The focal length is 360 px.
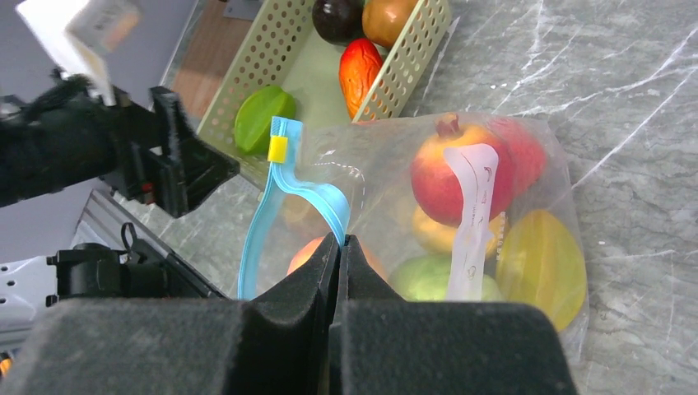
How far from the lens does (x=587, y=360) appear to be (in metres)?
0.287

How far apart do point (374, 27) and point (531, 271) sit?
28.3 centimetres

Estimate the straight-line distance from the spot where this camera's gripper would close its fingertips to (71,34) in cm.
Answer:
20.2

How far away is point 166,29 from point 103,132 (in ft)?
1.799

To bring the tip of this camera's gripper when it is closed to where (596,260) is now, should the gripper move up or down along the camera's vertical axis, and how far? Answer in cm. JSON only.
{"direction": "down", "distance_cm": 3.6}

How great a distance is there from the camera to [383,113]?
37.6 centimetres

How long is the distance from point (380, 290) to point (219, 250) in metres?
0.469

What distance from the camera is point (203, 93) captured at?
0.571 meters

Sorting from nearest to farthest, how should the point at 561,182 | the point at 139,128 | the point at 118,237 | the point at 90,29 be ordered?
the point at 90,29 → the point at 139,128 → the point at 561,182 → the point at 118,237

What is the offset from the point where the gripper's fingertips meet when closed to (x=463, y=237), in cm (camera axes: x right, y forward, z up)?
(7.1, 6.6, -0.6)

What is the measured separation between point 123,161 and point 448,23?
34.7cm

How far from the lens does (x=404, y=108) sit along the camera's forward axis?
410 millimetres

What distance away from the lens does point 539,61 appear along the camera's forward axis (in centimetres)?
35.1

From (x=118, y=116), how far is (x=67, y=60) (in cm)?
4.1

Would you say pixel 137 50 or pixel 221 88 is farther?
pixel 137 50

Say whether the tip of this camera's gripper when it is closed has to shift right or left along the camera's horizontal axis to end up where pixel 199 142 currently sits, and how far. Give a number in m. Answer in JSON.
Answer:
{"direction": "left", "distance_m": 0.118}

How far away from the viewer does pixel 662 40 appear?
0.306 meters

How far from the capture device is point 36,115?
22.5 cm

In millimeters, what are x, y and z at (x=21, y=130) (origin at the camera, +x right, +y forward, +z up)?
(-203, 215, 40)

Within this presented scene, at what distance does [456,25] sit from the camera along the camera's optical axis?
40.0 cm

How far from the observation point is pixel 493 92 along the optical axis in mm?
366

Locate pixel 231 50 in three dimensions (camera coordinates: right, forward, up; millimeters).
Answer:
(-195, 560, 229)

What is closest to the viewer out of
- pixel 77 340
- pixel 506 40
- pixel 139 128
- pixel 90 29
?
pixel 77 340

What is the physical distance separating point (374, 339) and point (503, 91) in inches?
15.01

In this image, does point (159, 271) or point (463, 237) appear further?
point (159, 271)

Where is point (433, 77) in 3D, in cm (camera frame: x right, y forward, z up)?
(8.8, 40.2, 13.3)

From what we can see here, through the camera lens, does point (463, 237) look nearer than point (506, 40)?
Yes
